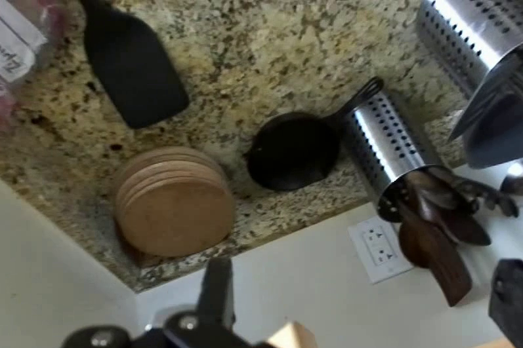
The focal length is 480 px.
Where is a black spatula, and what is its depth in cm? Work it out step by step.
Position in the image: (131, 64)
Opposite edges: (95, 75), (158, 41)
Span in the image = sqrt((158 - 95)^2 + (75 - 41)^2) = 72 px
True span ≈ 9.4 cm
Distance from the camera = focal length * true span / span in the image = 480 * 9.4 / 72 = 62.7 cm
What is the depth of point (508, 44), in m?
0.55
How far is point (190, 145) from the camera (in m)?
0.75
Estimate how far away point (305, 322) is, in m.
0.73
